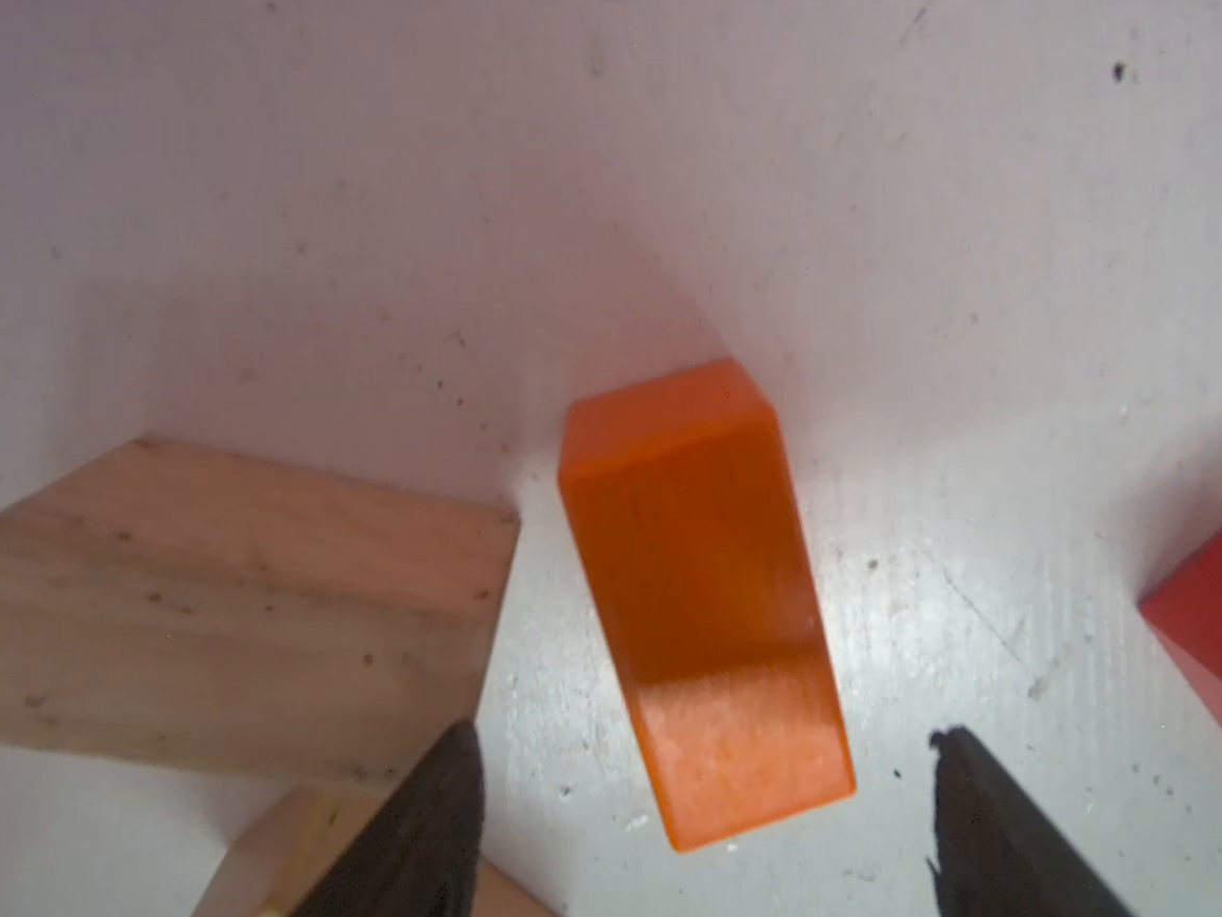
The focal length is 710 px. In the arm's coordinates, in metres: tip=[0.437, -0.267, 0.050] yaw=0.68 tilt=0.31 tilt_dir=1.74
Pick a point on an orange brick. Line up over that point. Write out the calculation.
Orange brick: pixel (704, 611)
Where the gripper would land: (693, 730)
Gap right in the image ≈ 0.002 m
Gap up in the image ≈ 0.018 m
Image right, in the arm's axes = (cos(yaw), sin(yaw)) = (cos(0.68), sin(0.68)) = (0.778, 0.629)
Image up, in the arm's axes = (-sin(yaw), cos(yaw)) = (-0.629, 0.778)
Move = gap right × image right + gap up × image up = 0.002 × (0.778, 0.629) + 0.018 × (-0.629, 0.778) = (-0.010, 0.015) m
Target = tip + move = (0.437, -0.267) + (-0.010, 0.015) = (0.427, -0.252) m
Distance to move = √((-0.010)² + 0.015²) = 0.018 m
Lined up already (within 0.02 m)? 0.018 < 0.02, so yes
